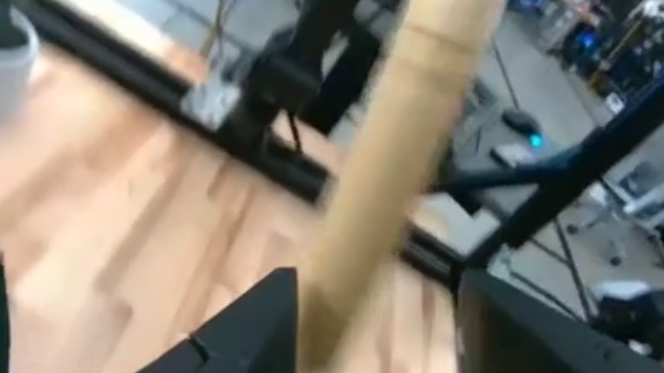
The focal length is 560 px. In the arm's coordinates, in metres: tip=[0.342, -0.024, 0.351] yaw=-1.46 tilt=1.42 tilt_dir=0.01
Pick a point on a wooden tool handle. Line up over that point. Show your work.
Wooden tool handle: pixel (413, 136)
Spot straight below the gripper: (382, 293)
Offset right in the image ≈ -0.011 m (measured in the arm's xy plane; from this camera angle, the point appears right of the landing spot)
Offset up in the image ≈ 0.013 m
Image right, in the arm's axes = (cos(yaw), sin(yaw)) = (cos(-1.46), sin(-1.46)) = (0.111, -0.994)
Image up, in the arm's axes = (-sin(yaw), cos(yaw)) = (0.994, 0.111)
Move = offset right * image right + offset up * image up = -0.011 * (0.111, -0.994) + 0.013 * (0.994, 0.111) = (0.012, 0.012) m
Target = tip + move = (0.342, -0.024) + (0.012, 0.012) = (0.354, -0.012) m
Length of the move = sqrt(0.012^2 + 0.012^2) = 0.017 m
Lined up already (within 0.02 m)? 0.017 < 0.02, so yes
